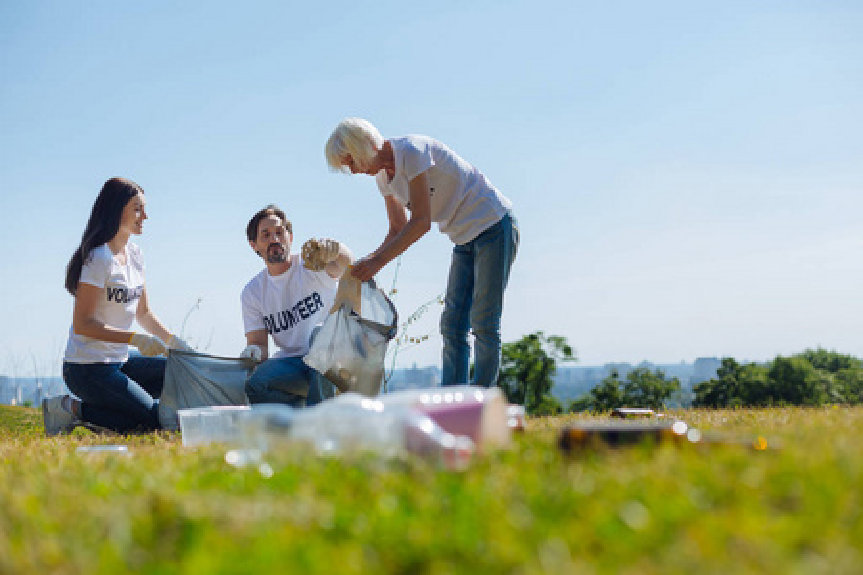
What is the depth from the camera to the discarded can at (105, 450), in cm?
365.8
